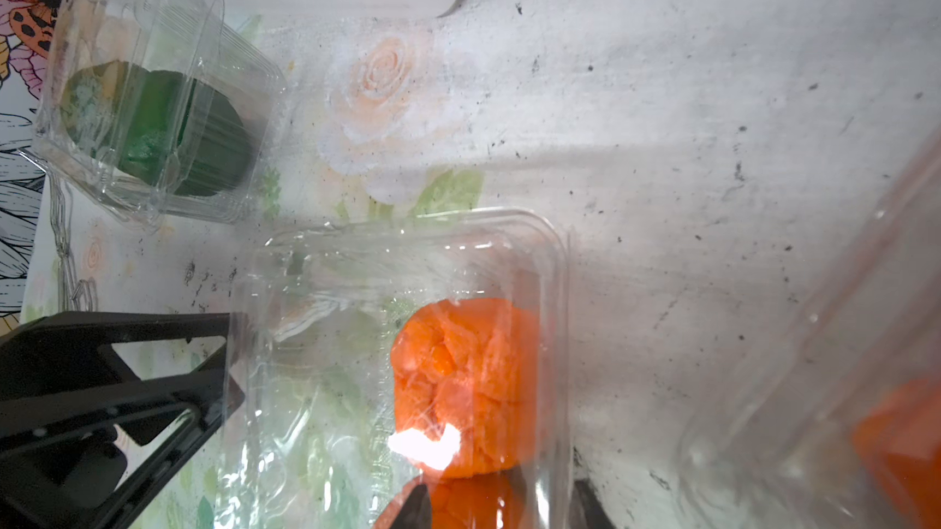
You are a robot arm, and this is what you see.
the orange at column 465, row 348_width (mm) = 54
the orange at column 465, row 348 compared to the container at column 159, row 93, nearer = orange
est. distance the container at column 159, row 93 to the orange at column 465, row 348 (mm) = 243
